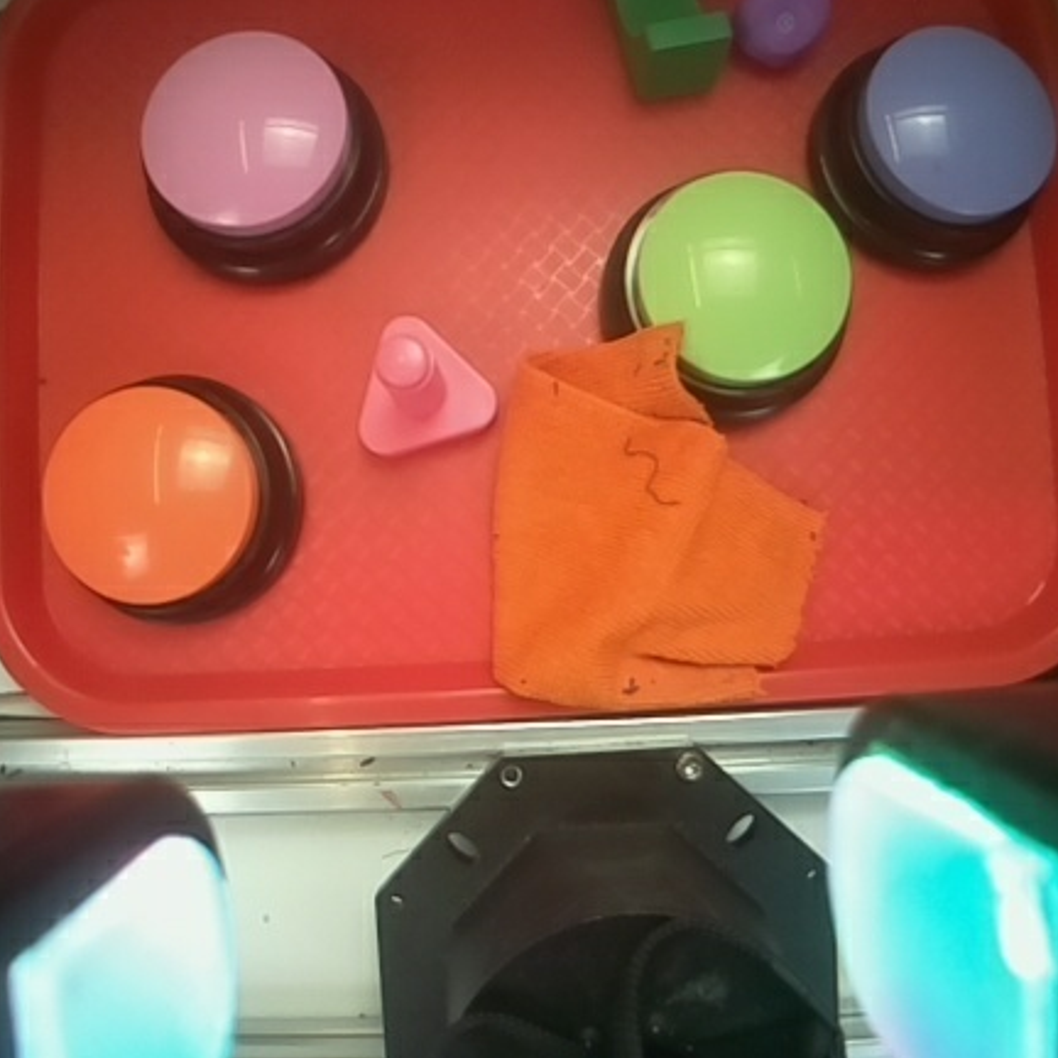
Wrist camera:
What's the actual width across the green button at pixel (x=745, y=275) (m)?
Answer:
0.081
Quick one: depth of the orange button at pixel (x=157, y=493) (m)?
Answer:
0.254
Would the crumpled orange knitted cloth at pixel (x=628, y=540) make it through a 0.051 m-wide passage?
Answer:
No.
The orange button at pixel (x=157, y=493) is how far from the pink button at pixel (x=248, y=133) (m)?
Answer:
0.124
